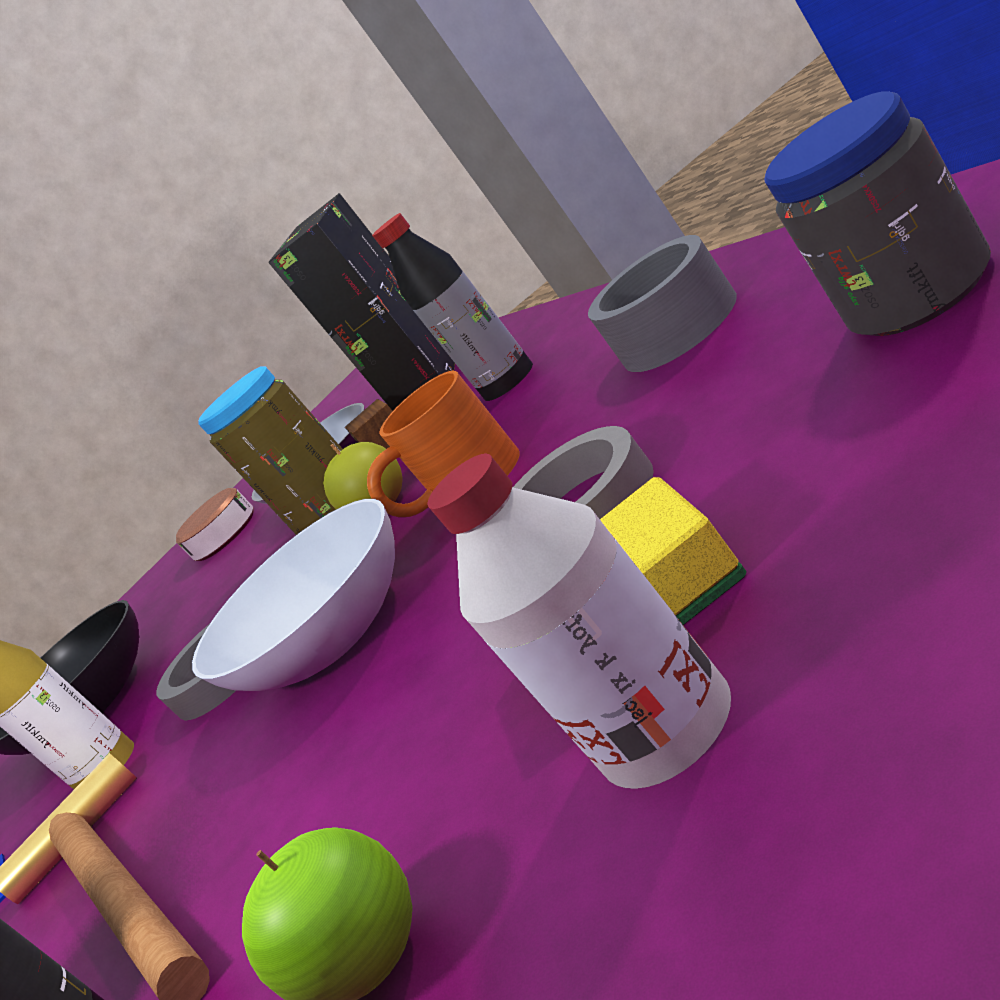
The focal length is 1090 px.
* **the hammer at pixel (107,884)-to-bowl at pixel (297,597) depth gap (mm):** 194
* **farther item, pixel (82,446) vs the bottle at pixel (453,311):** pixel (82,446)
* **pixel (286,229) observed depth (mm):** 3586
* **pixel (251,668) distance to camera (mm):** 674
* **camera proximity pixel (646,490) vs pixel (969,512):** pixel (969,512)
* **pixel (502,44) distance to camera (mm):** 2072
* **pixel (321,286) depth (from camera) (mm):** 1010
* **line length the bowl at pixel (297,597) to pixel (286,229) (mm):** 2988
